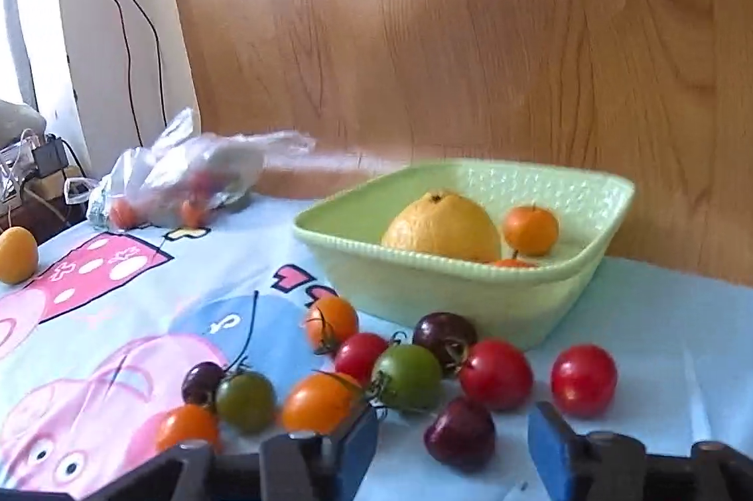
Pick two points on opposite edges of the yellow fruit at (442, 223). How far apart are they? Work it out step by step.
Real size ≈ 5.2 cm
Opposite edges: (397, 216), (497, 233)
Size in pixels = √((497 - 397)² + (233 - 216)²) = 101 px
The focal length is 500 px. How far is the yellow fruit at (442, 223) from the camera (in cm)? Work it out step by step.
Distance = focal length × real size / size in pixels = 500 × 5.2 / 101 = 25.7 cm
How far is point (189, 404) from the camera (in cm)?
18.0
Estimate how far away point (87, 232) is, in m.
0.473
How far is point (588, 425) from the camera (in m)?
0.183
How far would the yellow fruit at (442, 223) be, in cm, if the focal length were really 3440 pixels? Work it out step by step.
Distance = focal length × real size / size in pixels = 3440 × 5.2 / 101 = 177.1 cm
